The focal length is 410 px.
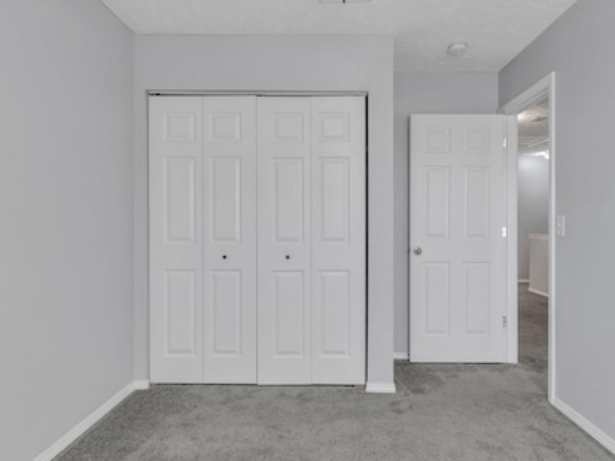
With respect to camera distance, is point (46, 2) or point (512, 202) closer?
point (46, 2)

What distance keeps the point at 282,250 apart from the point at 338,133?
0.92 m

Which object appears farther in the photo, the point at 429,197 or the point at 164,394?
the point at 429,197

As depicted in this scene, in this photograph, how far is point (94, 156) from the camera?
249 cm

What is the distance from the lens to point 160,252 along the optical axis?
3.00 m

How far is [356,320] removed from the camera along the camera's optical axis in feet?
9.59

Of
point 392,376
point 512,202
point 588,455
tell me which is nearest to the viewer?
point 588,455

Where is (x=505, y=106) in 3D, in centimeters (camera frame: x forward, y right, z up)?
(333, 164, 103)

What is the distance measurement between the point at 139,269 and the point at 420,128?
7.99 ft

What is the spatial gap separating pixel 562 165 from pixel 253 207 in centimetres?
202

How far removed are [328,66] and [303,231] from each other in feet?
3.81

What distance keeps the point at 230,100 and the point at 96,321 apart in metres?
1.67

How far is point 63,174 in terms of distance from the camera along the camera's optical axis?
87.3 inches

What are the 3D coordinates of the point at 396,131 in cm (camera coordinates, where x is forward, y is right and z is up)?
(355, 78, 86)

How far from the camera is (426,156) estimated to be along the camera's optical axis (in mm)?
3396

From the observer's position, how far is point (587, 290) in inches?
89.4

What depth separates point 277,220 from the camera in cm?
294

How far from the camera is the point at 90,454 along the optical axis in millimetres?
2155

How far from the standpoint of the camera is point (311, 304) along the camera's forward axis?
9.68 feet

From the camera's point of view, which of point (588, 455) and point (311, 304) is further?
point (311, 304)

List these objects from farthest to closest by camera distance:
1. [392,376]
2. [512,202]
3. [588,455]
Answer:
1. [512,202]
2. [392,376]
3. [588,455]

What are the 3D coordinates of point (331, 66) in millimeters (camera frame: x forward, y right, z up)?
(2859, 171, 1142)

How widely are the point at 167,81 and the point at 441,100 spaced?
2237 millimetres
